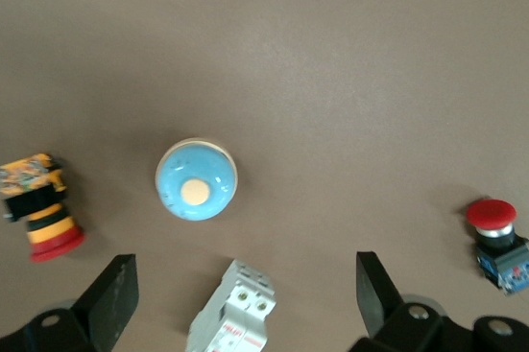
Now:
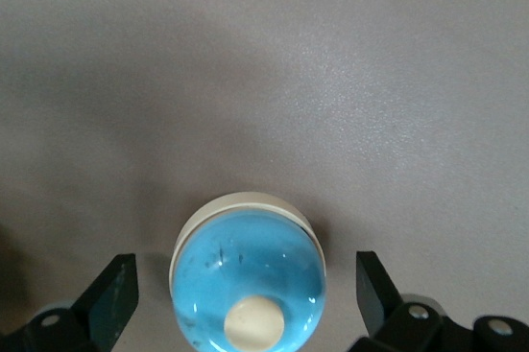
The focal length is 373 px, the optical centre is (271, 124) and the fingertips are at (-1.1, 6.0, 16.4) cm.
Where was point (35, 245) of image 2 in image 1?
[87, 171]
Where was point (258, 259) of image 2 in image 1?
[198, 165]
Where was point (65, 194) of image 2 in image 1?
[100, 143]
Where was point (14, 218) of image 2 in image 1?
[76, 157]
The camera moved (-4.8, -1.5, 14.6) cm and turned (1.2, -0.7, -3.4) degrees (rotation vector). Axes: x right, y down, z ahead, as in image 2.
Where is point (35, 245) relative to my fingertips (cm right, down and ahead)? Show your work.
Same point in image 1: (87, 171)
Lens distortion: small
Corrected for the turn = (87, 171) rotated by (-1.2, 0.7, 3.4) degrees = (89, 168)
Disparity in y = 168 - 245 = -77 px
Pixels from centre = 168 - 124 = 44 px
Depth = (focal length · move down - pixels from centre · move ahead) / disparity = (373 · (-1.5) - 44 · 14.6) / (-77) = (-559.5 - 642.4) / (-77) = -1201.9 / (-77) = 15.6 cm
Right of the camera = (x - centre x) · depth / focal length = (35 - 271) · 15.6 / 373 = -9.9 cm
Down from the camera = (y - centre y) · depth / focal length = (245 - 124) · 15.6 / 373 = 5.1 cm
From the fingertips = (right, down, depth) - fingertips = (-9.9, 5.1, 15.6) - (-1.1, 6.0, 16.4) = (-8.8, -0.9, -0.8) cm
Between the fingers? no
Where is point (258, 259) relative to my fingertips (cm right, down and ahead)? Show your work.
Same point in image 1: (198, 165)
Lens distortion: small
Corrected for the turn = (198, 165) rotated by (-1.2, 0.7, 3.4) degrees = (200, 169)
Disparity in y = 169 - 259 = -90 px
Pixels from centre = 169 - 124 = 45 px
Depth = (focal length · move down - pixels from centre · move ahead) / disparity = (373 · (-1.5) - 45 · 14.6) / (-90) = (-559.5 - 657) / (-90) = -1216.5 / (-90) = 13.5 cm
Right of the camera = (x - centre x) · depth / focal length = (258 - 271) · 13.5 / 373 = -0.5 cm
Down from the camera = (y - centre y) · depth / focal length = (259 - 124) · 13.5 / 373 = 4.9 cm
From the fingertips = (right, down, depth) - fingertips = (-0.5, 4.9, 13.5) - (-1.1, 6.0, 16.4) = (0.6, -1.1, -2.9) cm
Between the fingers? maybe
